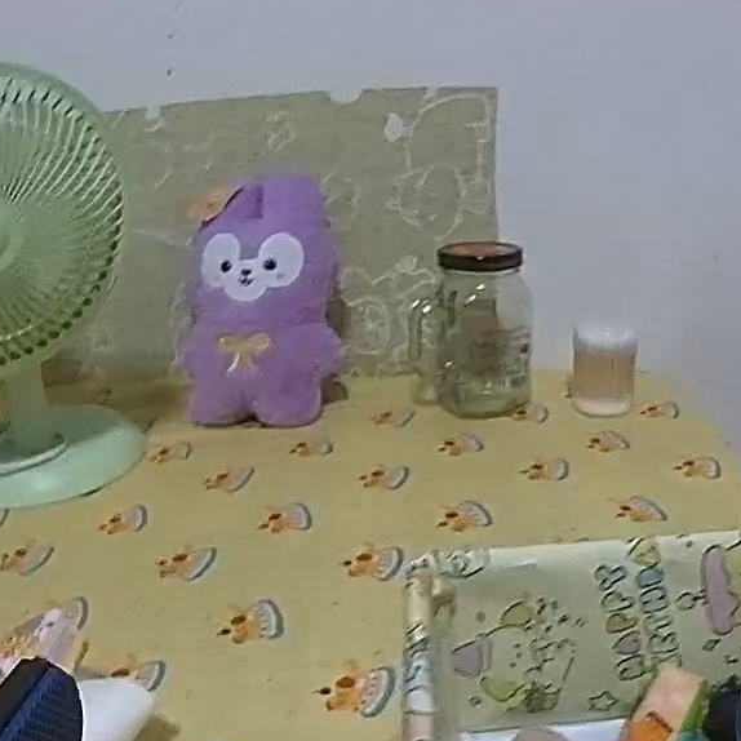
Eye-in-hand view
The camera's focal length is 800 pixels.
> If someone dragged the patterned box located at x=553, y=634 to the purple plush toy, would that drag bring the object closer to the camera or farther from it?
farther
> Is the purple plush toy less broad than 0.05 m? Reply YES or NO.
NO
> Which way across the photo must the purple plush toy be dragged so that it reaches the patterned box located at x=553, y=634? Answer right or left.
right
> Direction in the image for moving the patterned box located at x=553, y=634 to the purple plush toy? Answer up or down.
up
